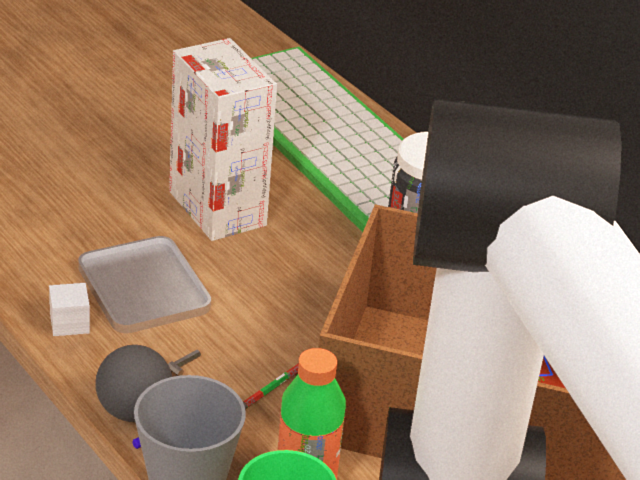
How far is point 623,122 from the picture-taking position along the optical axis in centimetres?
171.4

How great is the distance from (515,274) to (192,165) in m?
0.71

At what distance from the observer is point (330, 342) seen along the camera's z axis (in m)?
1.31

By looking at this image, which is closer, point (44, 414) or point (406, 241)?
point (406, 241)

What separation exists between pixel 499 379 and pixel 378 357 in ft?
0.91

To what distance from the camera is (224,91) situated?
1.51 m

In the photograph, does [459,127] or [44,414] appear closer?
[459,127]

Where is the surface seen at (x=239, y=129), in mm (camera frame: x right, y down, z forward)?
(-78, -107, 1538)

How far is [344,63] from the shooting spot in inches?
82.95

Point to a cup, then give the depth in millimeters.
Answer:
[189, 426], 1342 millimeters

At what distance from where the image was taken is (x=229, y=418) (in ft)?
4.33

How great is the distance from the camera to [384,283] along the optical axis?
4.964 feet

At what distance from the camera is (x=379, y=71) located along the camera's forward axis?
6.720ft

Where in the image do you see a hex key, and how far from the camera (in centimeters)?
(183,361), 144.5 centimeters

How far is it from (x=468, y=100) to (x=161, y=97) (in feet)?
1.23

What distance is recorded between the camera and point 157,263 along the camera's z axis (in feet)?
5.13

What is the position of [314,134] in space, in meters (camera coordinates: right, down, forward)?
(-0.006, -0.116, 1.749)

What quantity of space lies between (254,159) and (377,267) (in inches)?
6.80

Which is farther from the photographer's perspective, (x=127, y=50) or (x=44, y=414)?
(x=44, y=414)
